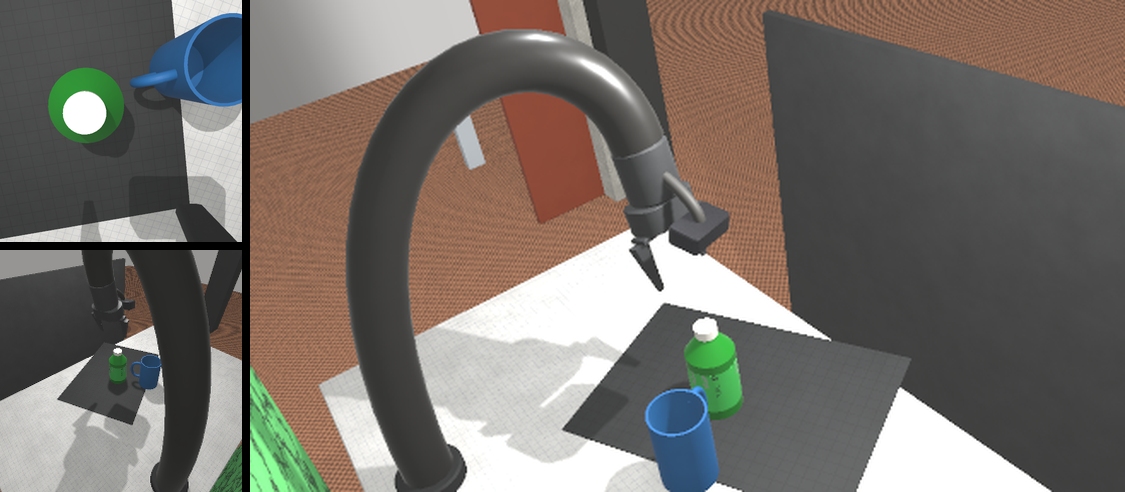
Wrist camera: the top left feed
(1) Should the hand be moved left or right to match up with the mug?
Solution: right
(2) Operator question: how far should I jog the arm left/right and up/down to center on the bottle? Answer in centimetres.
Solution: right 0.1 cm, up 0.9 cm
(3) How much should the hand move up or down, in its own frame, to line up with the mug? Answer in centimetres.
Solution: up 1.9 cm
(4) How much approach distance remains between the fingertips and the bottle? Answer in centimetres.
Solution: 8.1 cm
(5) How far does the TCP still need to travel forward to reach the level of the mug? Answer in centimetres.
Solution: 20.6 cm
